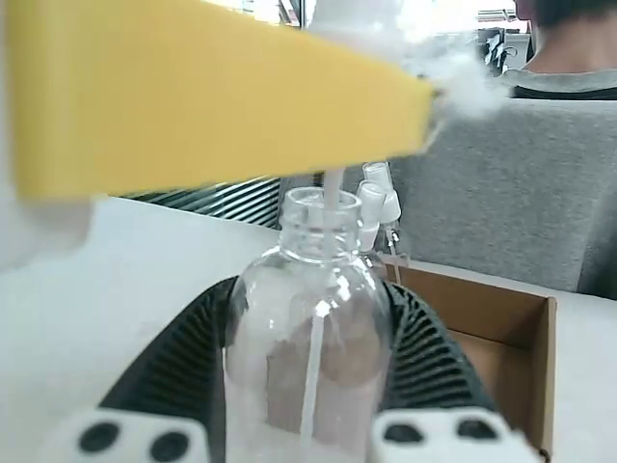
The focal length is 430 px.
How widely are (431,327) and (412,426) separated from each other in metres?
0.03

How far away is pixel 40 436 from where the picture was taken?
26.8cm

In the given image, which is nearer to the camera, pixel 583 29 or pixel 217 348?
pixel 217 348

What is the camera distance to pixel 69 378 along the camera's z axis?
1.033 ft

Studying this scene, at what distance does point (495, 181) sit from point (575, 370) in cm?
18.0

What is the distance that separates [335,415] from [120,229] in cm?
52.1

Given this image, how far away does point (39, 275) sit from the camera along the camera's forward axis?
1.487 ft

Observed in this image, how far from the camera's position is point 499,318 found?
1.089 feet

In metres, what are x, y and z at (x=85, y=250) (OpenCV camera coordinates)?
(-0.269, 0.021, 0.506)

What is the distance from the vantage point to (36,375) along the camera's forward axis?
317mm

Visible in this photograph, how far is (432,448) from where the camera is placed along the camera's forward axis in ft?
0.23

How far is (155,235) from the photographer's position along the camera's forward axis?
54.3cm

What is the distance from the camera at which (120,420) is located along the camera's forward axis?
7.4 cm

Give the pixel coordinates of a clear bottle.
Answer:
(308, 356)

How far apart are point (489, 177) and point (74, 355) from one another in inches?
15.39

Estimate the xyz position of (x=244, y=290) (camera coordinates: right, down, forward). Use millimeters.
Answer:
(-19, 16, 115)

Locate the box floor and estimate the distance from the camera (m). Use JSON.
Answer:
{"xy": [499, 370], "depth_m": 0.317}

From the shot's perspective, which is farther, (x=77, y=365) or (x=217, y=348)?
(x=77, y=365)

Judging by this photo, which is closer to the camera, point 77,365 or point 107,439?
point 107,439
